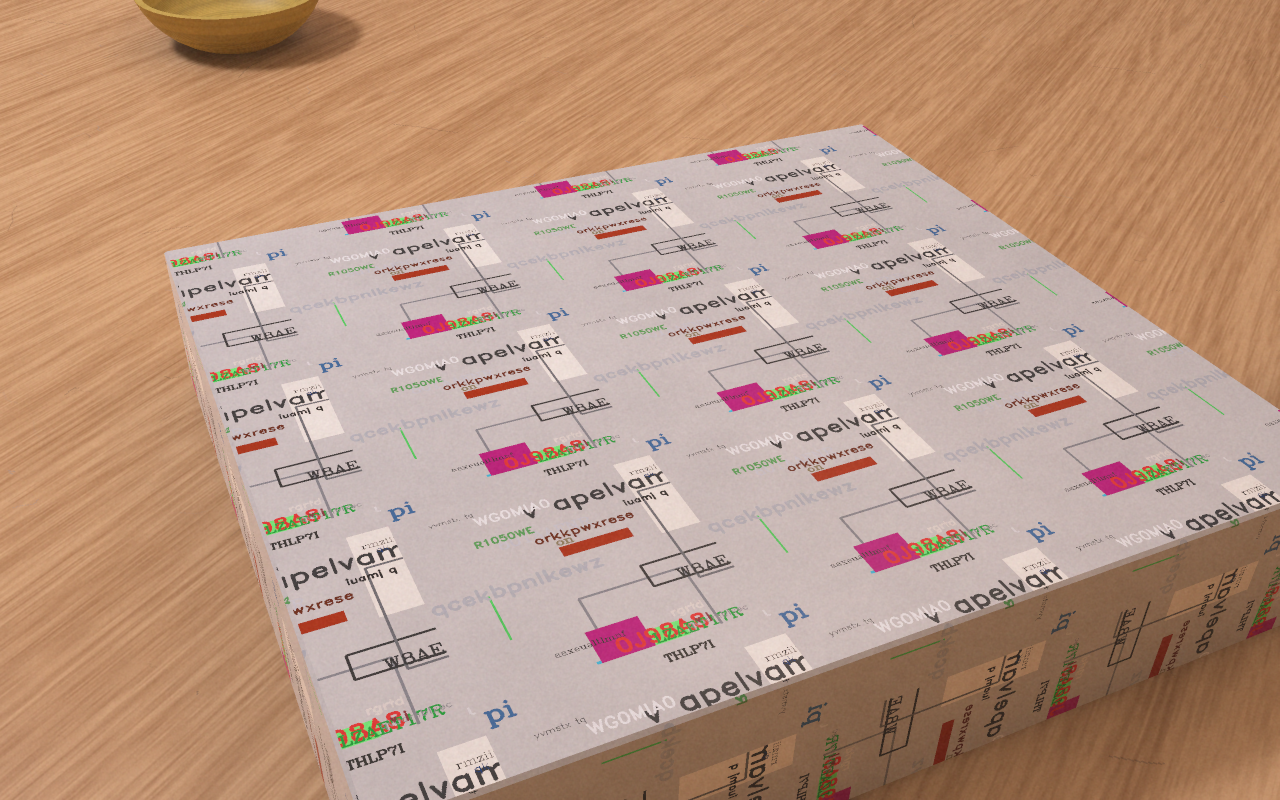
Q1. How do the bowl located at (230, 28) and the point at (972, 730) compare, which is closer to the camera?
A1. the point at (972, 730)

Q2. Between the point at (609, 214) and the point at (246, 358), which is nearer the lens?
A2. the point at (246, 358)

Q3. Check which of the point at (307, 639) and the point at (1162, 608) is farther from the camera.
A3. the point at (1162, 608)

